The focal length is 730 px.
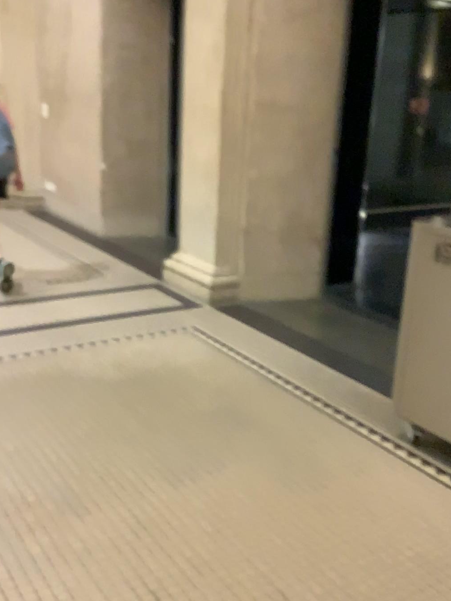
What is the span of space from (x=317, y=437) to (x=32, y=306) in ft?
7.64

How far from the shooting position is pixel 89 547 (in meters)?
2.43

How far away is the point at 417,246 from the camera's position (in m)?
3.04

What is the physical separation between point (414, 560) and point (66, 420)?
5.41ft

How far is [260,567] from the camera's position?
2370 millimetres

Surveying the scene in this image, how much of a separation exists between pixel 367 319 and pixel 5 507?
120 inches

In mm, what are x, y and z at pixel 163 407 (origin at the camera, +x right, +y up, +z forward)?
(-303, -517, 3512)

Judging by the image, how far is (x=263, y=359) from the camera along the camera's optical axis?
13.6 feet

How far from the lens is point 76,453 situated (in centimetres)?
302

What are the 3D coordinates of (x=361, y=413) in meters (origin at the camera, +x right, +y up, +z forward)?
(0.65, -0.55, 3.52)

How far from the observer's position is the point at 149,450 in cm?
308

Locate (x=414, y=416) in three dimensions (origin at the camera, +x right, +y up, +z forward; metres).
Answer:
(0.82, -0.50, 3.16)

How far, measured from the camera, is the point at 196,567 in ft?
7.72

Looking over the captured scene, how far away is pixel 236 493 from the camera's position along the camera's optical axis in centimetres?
278

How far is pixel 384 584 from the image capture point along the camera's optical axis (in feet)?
7.62
